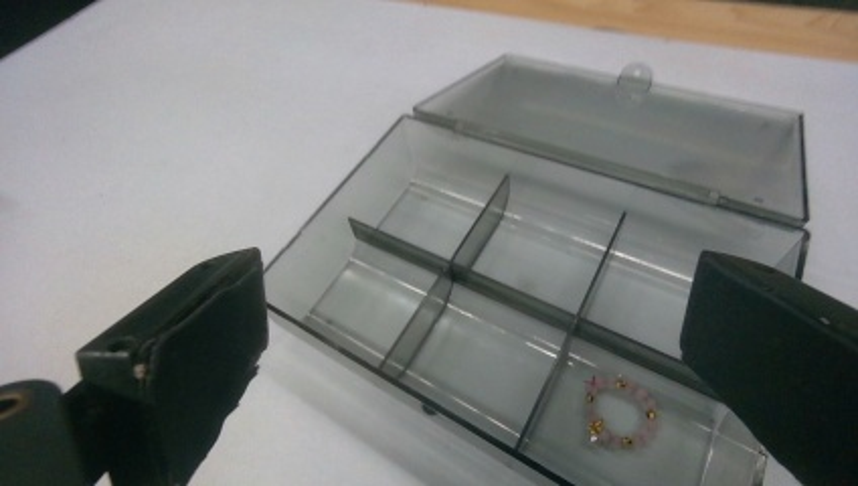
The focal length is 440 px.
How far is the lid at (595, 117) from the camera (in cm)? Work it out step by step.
Actual span ≈ 20.7 cm
Opposite edges: (456, 81), (804, 172)
Span in the image = √((804 − 456)² + (172 − 81)²) = 360 px
Depth = focal length × actual span / span in the image = 440 × 20.7 / 360 = 25.3 cm
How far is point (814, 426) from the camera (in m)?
0.062
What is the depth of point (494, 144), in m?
0.218
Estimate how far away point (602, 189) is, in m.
0.203
